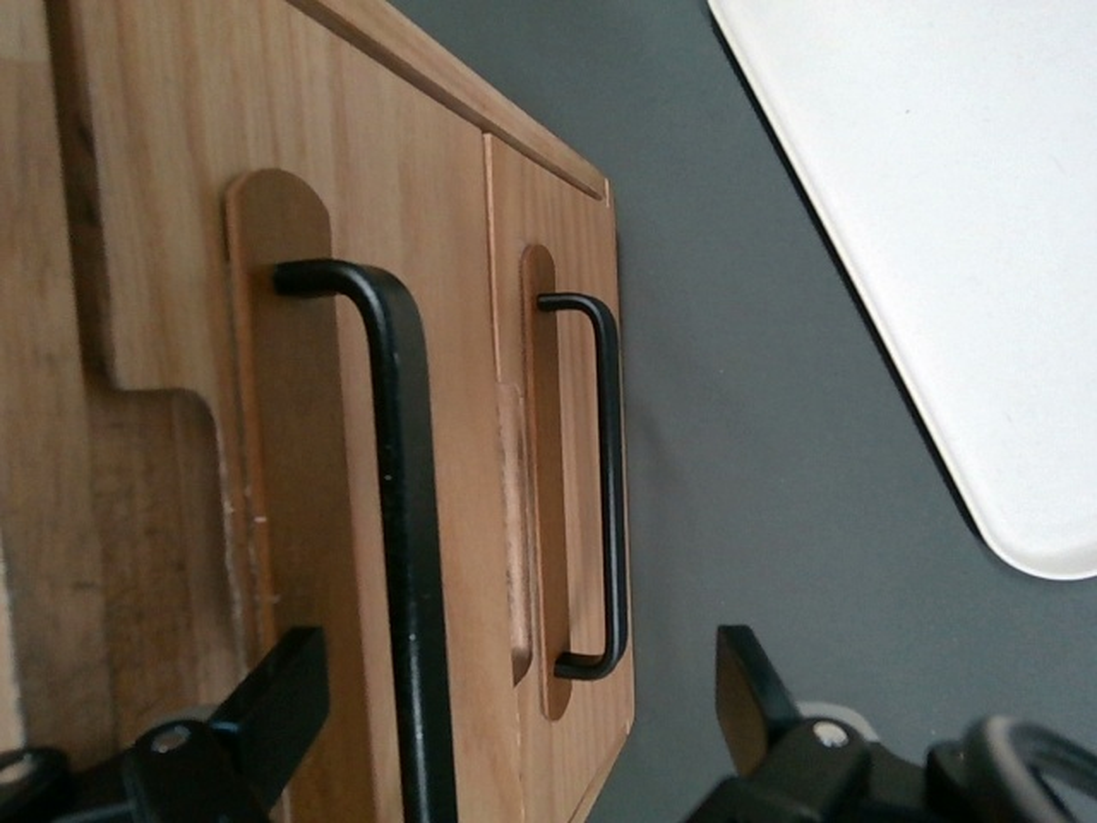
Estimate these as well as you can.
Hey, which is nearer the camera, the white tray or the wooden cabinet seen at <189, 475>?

The wooden cabinet.

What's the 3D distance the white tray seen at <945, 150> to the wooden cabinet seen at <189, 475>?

Around 36.6 centimetres.

